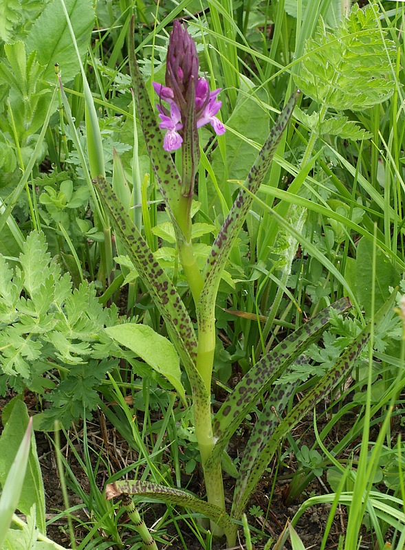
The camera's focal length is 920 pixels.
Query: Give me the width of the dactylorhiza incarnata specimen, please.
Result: Close to 2.6 cm.
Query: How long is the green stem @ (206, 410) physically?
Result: Roughly 11.5 cm.
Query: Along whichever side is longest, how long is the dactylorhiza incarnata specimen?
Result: close to 5.9 cm
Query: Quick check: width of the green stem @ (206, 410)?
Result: Around 0.8 cm, I'd say.
